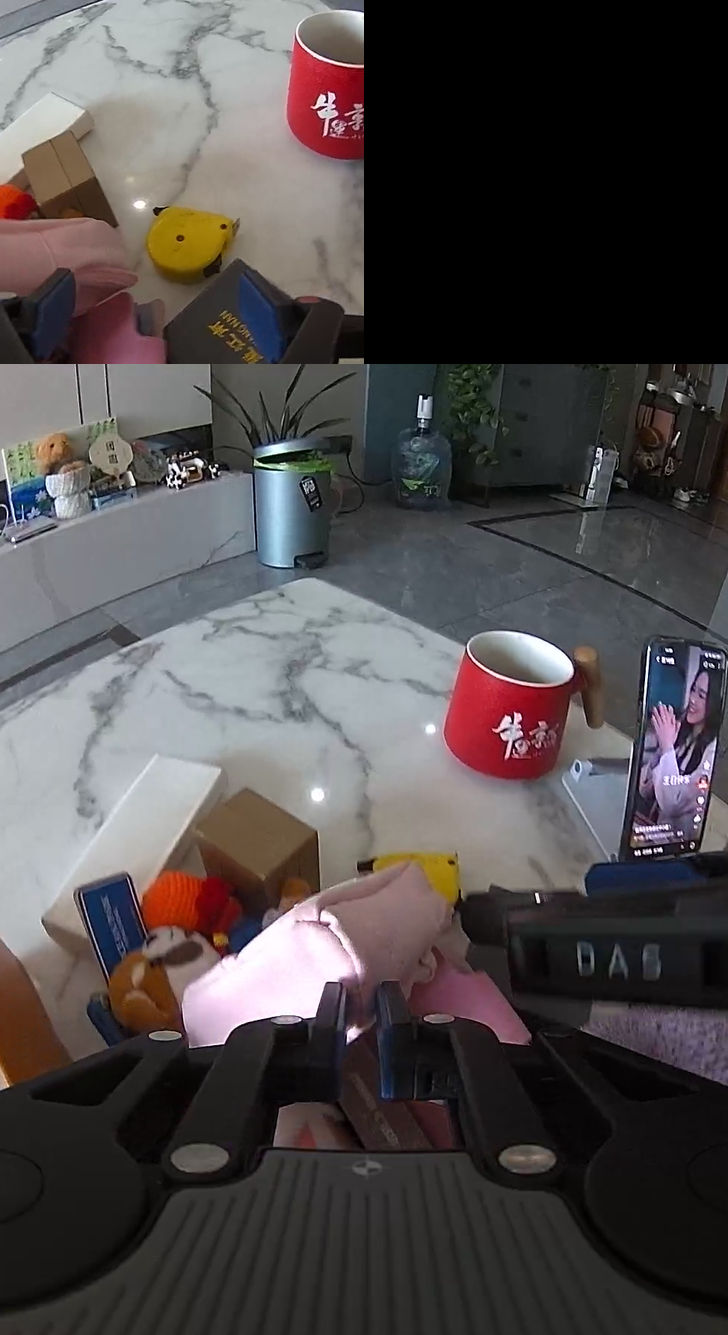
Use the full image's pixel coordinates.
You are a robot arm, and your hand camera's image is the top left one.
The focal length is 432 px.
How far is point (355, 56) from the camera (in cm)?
31.4
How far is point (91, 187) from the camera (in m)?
0.29
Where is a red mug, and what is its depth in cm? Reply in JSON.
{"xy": [344, 99], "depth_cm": 27.5}
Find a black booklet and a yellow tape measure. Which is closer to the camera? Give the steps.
Black booklet: pixel (223, 335), depth ≈ 22.3 cm
Yellow tape measure: pixel (189, 248), depth ≈ 28.0 cm
Compare the depths: 22.3 < 28.0
Closer: black booklet
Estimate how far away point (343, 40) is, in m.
0.31
